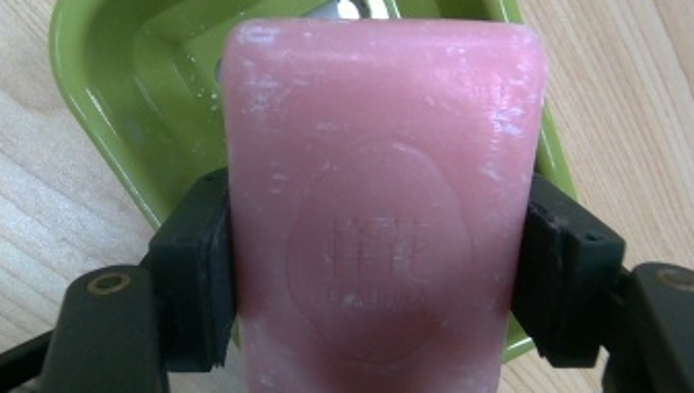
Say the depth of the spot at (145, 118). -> 10.2 centimeters
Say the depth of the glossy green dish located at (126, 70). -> 9.8 centimeters
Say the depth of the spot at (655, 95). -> 14.5 centimeters
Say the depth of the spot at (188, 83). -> 11.6 centimeters
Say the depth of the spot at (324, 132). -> 6.7 centimeters
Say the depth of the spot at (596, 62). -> 13.8 centimeters
